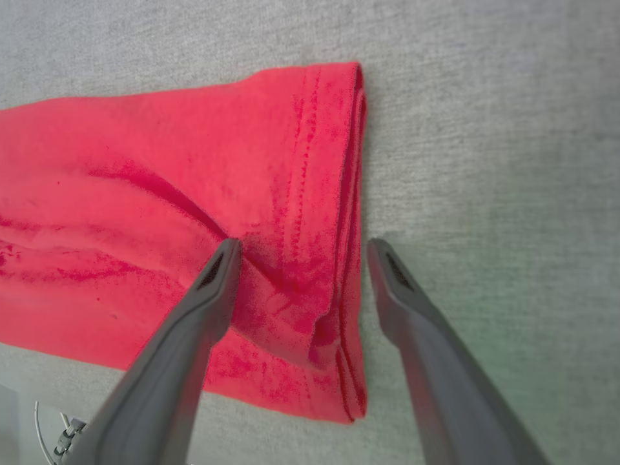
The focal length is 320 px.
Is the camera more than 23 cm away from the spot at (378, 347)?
nope

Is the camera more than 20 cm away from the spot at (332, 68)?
nope

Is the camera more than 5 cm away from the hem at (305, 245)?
yep

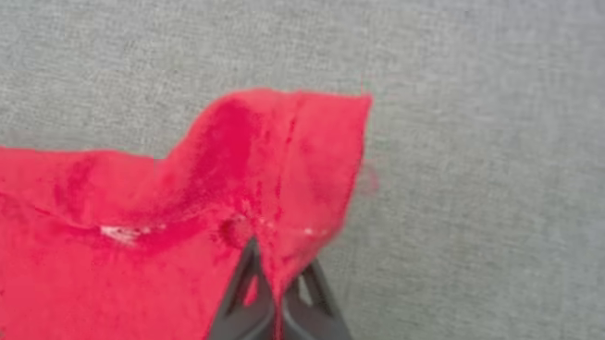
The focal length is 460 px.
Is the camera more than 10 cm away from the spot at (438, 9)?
yep

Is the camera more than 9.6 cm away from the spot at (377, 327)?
yep

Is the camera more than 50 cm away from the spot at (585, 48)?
nope

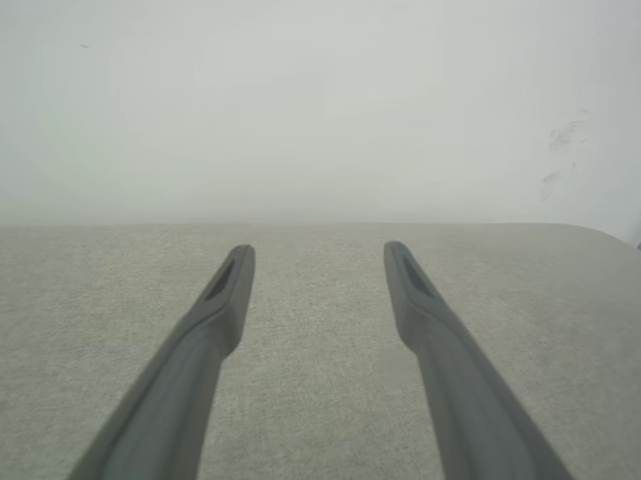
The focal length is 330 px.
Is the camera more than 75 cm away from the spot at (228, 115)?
nope

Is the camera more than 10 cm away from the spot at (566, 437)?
yep

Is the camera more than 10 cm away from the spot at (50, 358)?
yep

